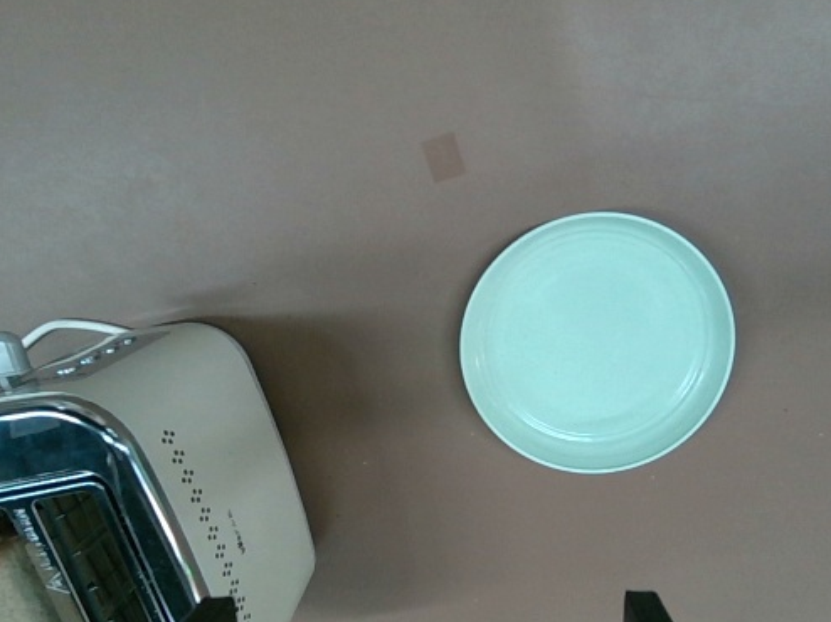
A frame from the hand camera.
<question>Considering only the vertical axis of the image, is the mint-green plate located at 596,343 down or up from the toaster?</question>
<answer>up</answer>
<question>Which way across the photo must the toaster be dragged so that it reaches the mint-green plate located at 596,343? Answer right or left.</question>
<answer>right</answer>
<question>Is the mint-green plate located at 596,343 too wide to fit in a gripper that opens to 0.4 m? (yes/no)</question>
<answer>No</answer>
